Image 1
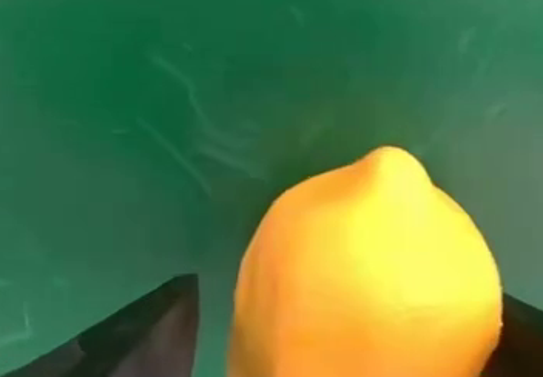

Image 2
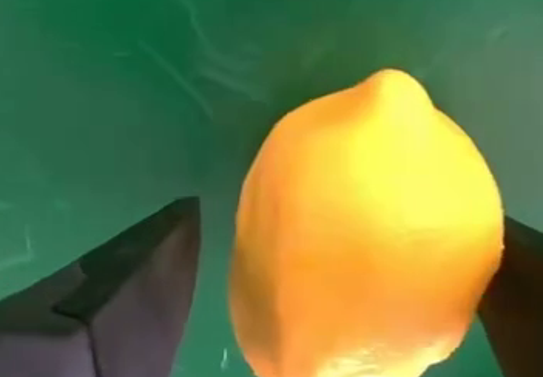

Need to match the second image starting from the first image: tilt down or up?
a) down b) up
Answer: a)
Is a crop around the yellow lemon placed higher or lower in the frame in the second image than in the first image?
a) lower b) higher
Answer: b)
